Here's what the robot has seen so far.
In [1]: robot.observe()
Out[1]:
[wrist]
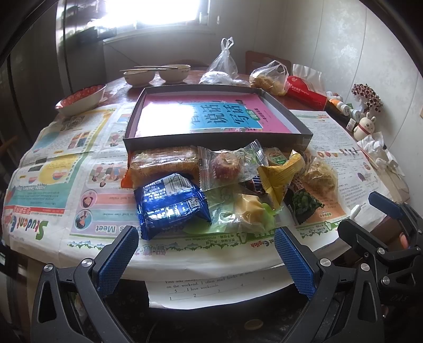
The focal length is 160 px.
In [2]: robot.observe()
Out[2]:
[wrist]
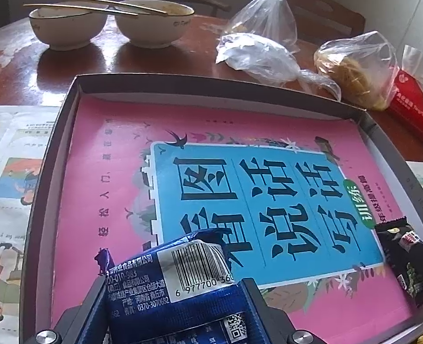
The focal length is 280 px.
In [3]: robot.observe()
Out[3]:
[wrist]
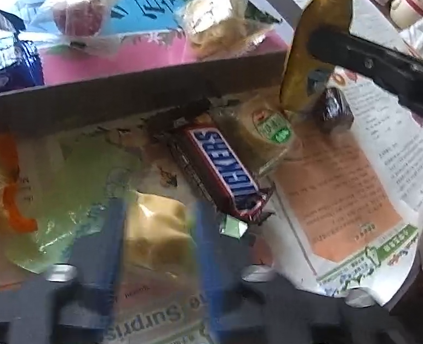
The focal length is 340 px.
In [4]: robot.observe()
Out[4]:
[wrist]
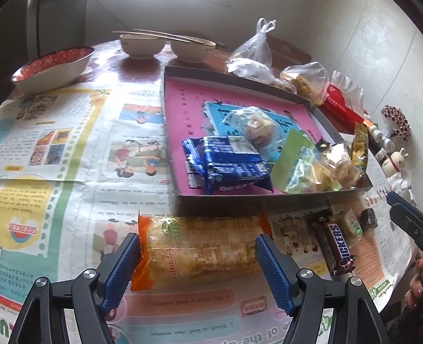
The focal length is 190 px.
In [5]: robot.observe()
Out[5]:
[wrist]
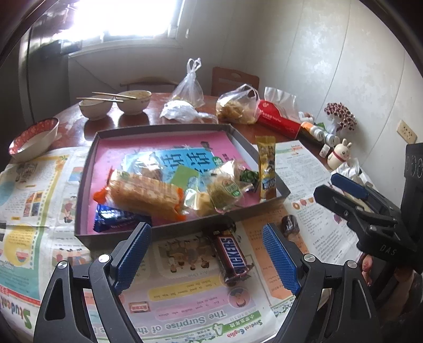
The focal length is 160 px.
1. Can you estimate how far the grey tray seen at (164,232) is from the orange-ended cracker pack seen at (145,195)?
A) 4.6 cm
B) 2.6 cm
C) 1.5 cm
A
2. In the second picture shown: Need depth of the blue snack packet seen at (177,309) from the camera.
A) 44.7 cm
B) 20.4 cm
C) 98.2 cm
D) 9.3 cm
D
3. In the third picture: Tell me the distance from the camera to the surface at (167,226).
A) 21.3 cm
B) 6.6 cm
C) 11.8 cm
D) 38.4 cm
C
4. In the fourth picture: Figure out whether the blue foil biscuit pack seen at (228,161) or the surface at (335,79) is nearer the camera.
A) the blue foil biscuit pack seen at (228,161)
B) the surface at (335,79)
A
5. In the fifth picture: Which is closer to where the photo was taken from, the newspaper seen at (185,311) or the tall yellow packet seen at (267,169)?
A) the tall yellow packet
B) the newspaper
B
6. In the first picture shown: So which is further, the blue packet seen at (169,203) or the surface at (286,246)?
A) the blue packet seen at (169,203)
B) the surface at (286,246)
A
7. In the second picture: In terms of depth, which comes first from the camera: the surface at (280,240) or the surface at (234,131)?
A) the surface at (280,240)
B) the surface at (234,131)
A
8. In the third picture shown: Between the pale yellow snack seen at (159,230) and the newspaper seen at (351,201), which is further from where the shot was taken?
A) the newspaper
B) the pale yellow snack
A
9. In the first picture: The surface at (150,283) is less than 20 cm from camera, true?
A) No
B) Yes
B
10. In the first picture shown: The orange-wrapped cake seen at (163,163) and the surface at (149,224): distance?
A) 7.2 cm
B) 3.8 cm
A
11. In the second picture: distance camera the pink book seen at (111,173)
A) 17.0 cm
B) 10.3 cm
A
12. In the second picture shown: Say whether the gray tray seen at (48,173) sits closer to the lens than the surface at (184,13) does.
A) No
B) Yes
B
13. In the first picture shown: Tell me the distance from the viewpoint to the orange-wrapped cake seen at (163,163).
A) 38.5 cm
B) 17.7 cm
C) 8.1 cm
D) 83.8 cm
B
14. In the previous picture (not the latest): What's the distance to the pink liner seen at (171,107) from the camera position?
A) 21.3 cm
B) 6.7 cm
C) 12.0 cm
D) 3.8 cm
A
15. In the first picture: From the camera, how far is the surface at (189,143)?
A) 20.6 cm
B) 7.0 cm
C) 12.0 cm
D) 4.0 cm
A
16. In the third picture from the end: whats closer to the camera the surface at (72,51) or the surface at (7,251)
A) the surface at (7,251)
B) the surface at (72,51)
A
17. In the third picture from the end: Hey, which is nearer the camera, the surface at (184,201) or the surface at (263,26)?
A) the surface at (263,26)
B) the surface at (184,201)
B
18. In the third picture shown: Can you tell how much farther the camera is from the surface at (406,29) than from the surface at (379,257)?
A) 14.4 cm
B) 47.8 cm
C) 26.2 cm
C
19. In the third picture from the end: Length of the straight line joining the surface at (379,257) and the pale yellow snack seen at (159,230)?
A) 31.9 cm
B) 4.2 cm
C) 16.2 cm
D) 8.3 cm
C
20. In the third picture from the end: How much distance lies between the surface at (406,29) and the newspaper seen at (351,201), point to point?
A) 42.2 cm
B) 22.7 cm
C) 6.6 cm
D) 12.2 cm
A
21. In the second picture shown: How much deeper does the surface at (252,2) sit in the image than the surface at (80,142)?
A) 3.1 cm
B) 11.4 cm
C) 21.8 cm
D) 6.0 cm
C
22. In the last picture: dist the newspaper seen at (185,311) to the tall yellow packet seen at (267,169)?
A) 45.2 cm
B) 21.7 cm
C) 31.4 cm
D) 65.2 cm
B
